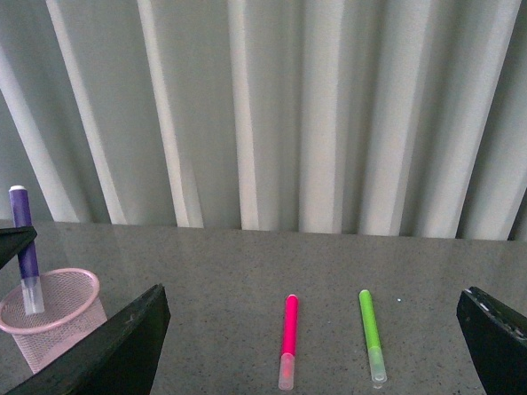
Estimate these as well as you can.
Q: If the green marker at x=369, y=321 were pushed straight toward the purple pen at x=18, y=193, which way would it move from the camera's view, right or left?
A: left
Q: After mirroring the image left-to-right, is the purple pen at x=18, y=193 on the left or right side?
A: right
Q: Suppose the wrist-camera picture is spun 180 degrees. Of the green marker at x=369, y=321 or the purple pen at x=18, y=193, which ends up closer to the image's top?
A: the green marker
